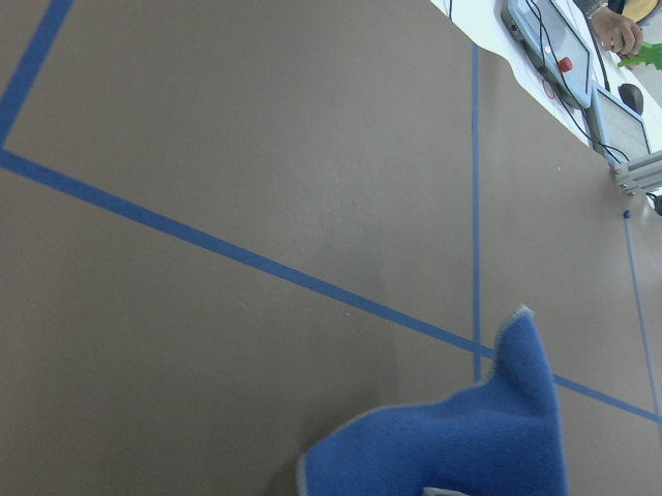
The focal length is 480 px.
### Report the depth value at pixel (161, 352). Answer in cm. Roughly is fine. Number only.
28

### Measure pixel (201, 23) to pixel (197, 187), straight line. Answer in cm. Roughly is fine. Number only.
16

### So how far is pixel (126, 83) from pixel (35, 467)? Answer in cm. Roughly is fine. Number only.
25

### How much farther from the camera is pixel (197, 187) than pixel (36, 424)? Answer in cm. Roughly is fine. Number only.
9

